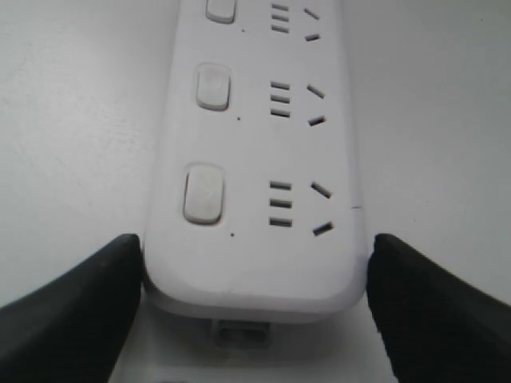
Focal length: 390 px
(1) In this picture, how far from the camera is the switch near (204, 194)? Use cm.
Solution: 12.3 cm
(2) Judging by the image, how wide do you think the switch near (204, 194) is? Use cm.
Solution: 1.1 cm
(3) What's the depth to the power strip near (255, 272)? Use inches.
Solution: 4.5 in
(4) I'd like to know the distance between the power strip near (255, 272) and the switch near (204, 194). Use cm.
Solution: 2.9 cm
